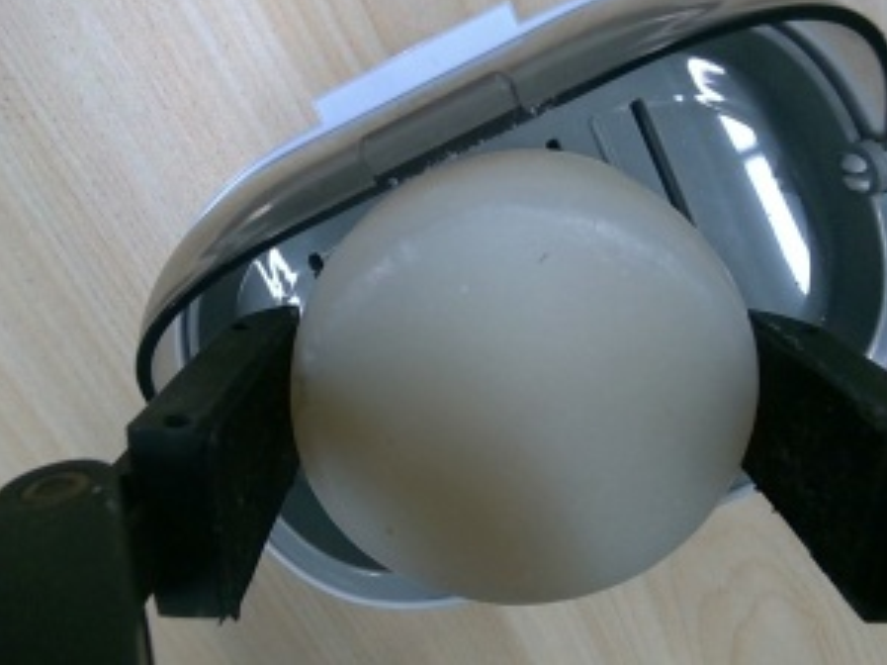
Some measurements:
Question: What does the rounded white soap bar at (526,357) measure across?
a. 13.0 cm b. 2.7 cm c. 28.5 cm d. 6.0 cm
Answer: d. 6.0 cm

